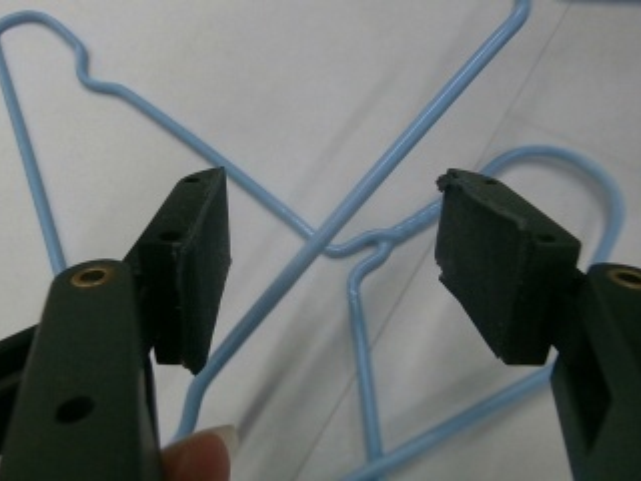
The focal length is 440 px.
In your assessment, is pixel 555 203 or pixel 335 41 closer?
pixel 555 203

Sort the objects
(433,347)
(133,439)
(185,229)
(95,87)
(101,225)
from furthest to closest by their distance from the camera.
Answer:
(95,87) → (101,225) → (433,347) → (185,229) → (133,439)

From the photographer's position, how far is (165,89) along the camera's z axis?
19.2 cm

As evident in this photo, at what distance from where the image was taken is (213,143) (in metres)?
0.178

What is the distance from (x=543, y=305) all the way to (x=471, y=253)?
20 mm

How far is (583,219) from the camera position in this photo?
0.514 ft

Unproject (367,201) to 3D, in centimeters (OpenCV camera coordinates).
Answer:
(1.7, -1.5, 16.4)

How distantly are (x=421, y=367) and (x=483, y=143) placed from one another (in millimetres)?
91

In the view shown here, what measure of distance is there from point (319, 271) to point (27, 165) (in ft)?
0.436

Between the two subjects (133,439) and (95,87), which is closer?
(133,439)

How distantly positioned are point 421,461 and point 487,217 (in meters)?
0.078

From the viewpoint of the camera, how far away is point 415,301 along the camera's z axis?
0.147 meters

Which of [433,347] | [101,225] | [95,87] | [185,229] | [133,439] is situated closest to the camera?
[133,439]

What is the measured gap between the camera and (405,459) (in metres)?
0.128

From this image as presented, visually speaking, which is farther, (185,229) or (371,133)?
(371,133)

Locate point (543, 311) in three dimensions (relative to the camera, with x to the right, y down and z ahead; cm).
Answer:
(4.2, 1.3, 8.3)

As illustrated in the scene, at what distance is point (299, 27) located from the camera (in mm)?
203

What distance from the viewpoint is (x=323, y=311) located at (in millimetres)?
147

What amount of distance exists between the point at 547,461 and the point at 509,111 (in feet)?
0.418

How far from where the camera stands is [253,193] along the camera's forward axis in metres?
0.167

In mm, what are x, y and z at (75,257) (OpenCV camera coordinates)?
(-93, 6, 160)

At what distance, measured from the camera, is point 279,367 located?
5.53 inches

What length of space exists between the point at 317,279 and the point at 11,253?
0.119m
